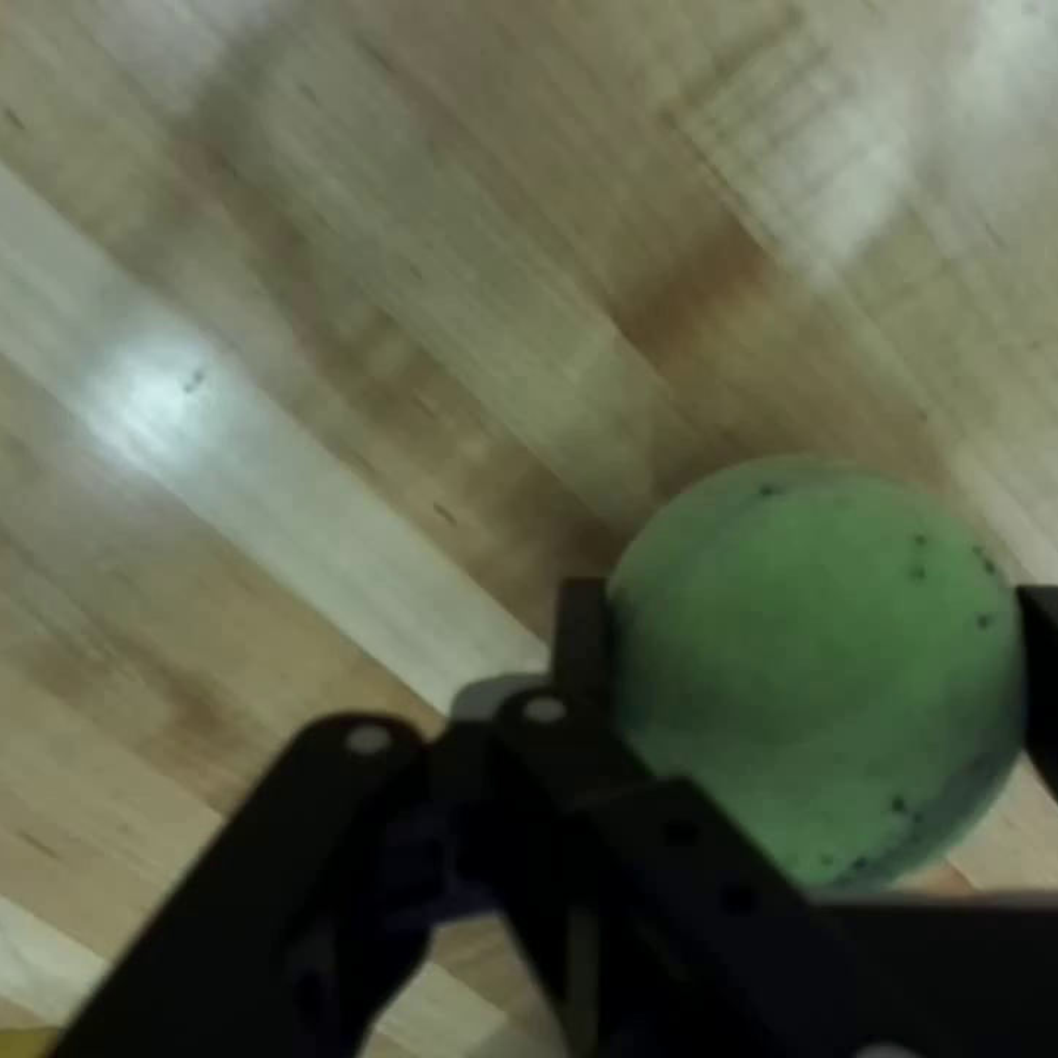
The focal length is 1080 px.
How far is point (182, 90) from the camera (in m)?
0.16
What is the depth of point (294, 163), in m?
0.17
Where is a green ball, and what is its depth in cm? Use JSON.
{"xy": [811, 691], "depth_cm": 14.2}
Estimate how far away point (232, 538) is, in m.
0.20
